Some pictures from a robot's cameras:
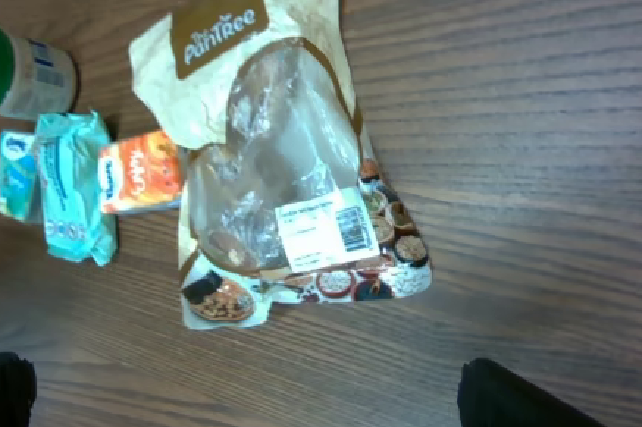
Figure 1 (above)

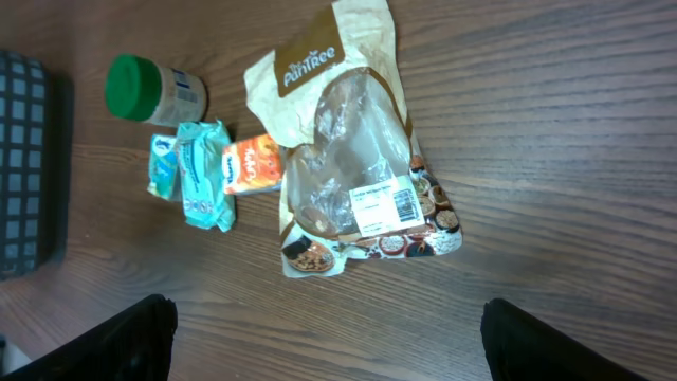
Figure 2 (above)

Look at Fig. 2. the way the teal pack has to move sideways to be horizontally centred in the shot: right.
